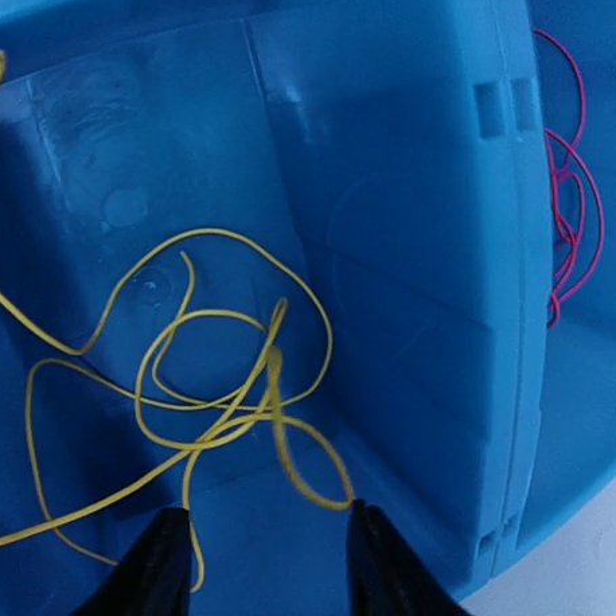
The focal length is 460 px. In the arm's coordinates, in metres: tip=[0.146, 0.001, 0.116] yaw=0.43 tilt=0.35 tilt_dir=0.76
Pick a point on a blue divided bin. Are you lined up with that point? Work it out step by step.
Blue divided bin: at (344, 119)
Going straight down, the gripper lands at: (187, 342)
Gap right in the picture ≈ 0.038 m
Gap up in the picture ≈ 0.086 m
Picture right, in the arm's axes = (cos(yaw), sin(yaw)) = (cos(0.43), sin(0.43)) = (0.909, 0.417)
Picture up, in the arm's axes = (-sin(yaw), cos(yaw)) = (-0.417, 0.909)
Move = gap right × picture right + gap up × picture up = 0.038 × (0.909, 0.417) + 0.086 × (-0.417, 0.909) = (-0.001, 0.094) m
Target = tip + move = (0.146, 0.001) + (-0.001, 0.094) = (0.145, 0.095) m
Distance to move = √((-0.001)² + 0.094²) = 0.094 m
Lined up (within 0.02 m)? 0.094 ≥ 0.02, so no
